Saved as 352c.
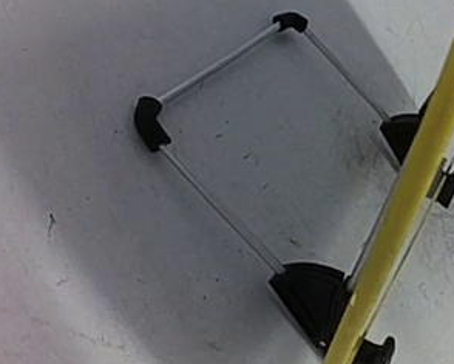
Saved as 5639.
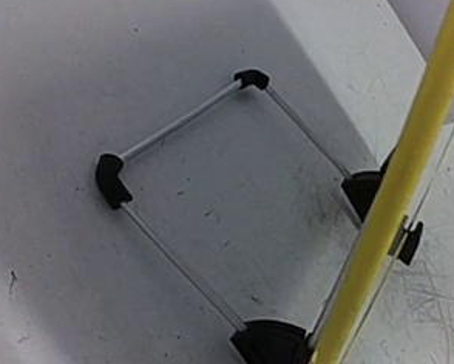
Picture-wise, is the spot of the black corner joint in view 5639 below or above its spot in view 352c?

Below

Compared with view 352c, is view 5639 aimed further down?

No

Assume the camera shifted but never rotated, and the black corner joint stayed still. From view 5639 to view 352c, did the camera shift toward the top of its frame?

No

